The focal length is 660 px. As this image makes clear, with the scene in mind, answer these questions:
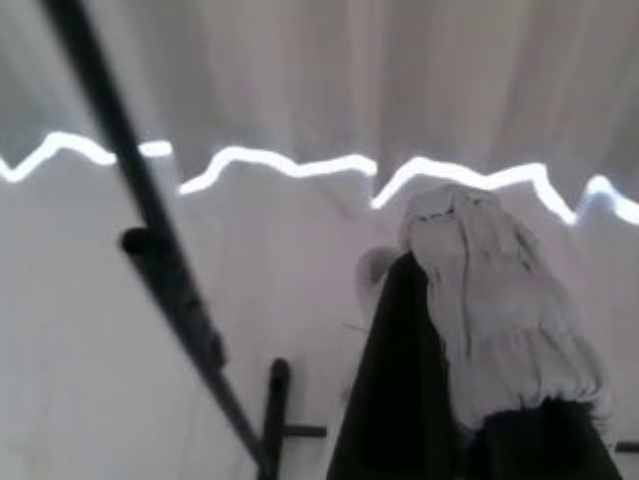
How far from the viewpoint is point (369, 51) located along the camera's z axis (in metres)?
1.17

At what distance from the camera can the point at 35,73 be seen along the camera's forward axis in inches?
52.94

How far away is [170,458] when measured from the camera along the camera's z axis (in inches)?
45.61

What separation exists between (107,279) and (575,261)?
3.176ft

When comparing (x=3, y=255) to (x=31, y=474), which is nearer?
(x=31, y=474)

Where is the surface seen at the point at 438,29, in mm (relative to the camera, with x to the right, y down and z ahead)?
(211, -366, 1151)

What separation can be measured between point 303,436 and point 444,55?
0.74 meters

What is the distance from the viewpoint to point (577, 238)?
137.9 centimetres

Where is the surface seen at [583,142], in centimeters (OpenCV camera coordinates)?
(52.9, -19.5, 127.5)

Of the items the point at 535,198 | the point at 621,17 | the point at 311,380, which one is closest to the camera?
the point at 621,17

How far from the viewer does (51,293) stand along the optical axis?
4.398 feet

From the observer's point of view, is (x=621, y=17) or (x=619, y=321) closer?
(x=621, y=17)

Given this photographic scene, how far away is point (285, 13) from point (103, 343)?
0.69 metres

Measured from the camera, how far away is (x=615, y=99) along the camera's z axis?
45.84 inches

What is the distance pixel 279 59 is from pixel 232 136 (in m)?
0.26

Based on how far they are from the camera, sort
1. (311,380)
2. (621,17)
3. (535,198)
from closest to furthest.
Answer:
1. (621,17)
2. (311,380)
3. (535,198)

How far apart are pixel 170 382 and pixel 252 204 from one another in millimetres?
422

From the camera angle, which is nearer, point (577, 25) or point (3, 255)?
point (577, 25)

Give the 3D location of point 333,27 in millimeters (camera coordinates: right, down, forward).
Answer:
(29, -367, 1165)

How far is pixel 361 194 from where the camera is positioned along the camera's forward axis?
144.9 centimetres

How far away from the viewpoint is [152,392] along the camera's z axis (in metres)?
1.22

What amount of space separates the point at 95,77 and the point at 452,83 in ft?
3.19

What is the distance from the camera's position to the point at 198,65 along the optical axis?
1.27 metres
